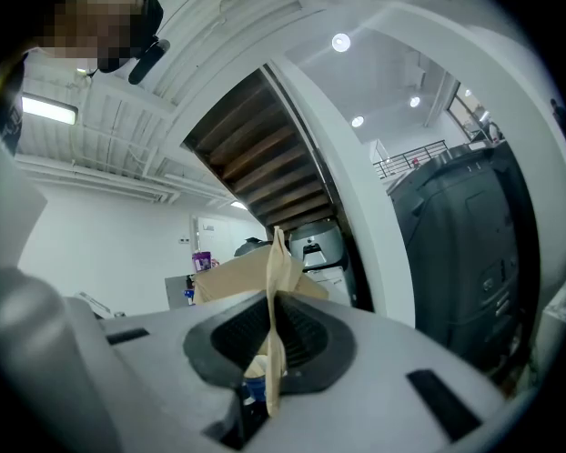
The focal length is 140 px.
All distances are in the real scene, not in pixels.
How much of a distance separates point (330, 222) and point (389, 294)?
3.403ft

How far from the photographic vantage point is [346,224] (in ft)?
6.784

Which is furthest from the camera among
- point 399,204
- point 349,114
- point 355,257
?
point 349,114

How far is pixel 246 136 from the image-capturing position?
138.5 centimetres

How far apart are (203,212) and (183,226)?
56.8 cm

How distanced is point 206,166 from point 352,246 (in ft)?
7.660

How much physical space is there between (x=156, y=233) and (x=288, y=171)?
7.965ft

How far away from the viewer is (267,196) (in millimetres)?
2036

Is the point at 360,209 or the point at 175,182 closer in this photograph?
the point at 360,209

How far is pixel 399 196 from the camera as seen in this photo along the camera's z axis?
501mm

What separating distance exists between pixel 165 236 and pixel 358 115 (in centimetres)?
675.9

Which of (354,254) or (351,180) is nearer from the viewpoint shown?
(351,180)

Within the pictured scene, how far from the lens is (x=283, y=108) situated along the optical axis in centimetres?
113.4

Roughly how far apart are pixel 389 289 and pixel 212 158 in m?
2.072

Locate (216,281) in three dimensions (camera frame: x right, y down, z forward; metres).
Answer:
(-0.195, 0.163, 0.363)

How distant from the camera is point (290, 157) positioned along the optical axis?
1.548 metres

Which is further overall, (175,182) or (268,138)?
(175,182)

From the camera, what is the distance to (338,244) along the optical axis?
1.213 metres

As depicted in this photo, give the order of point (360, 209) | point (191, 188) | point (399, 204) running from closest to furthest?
point (360, 209), point (399, 204), point (191, 188)

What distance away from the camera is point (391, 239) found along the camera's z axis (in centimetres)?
35.6

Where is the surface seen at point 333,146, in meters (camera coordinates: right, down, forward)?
(0.194, -0.302, 0.465)

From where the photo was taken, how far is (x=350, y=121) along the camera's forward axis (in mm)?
4149

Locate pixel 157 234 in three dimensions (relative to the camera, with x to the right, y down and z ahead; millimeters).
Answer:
(-2164, 140, 1863)
